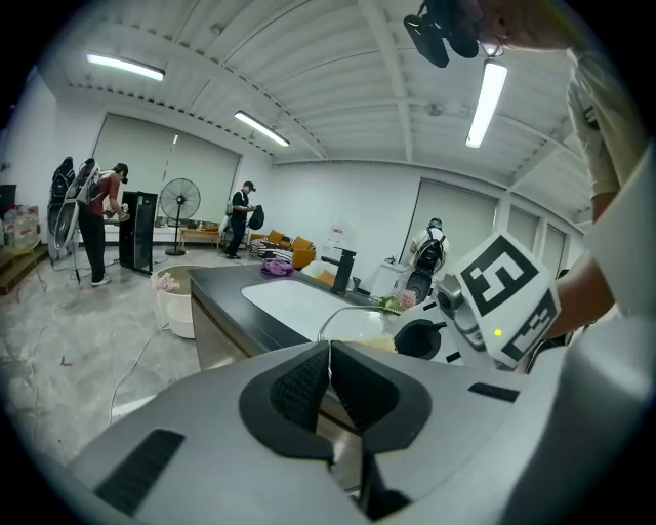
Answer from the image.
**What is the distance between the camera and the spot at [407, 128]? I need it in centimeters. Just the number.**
160.8

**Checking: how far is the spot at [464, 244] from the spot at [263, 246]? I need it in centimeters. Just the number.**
434.4

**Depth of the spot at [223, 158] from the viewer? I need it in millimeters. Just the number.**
3157

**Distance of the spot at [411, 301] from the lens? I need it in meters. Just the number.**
0.492

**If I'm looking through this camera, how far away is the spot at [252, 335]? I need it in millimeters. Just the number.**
273

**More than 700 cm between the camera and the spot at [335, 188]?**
No.

